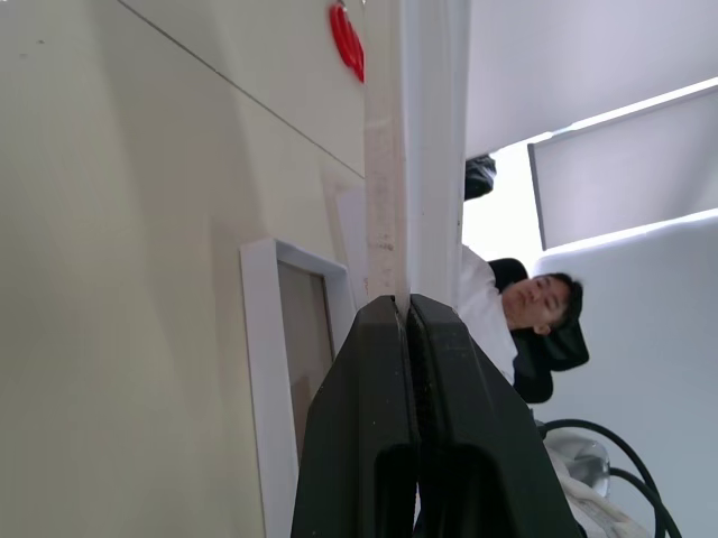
Q: Next: pixel <168, 239> or pixel <600, 453>, which is closer to the camera?
A: Pixel <168, 239>.
Q: Next: pixel <336, 52> or pixel <222, 487>, which is closer to the camera?
A: Pixel <222, 487>.
Q: Next: pixel <52, 31> or pixel <321, 309>, which is closer to the camera?
A: Pixel <52, 31>.
Q: how far is it pixel <600, 453> to pixel <321, 309>
A: 205 mm.
Q: Let me check the distance from pixel <222, 487> to pixel <168, 239>.
A: 104 mm.
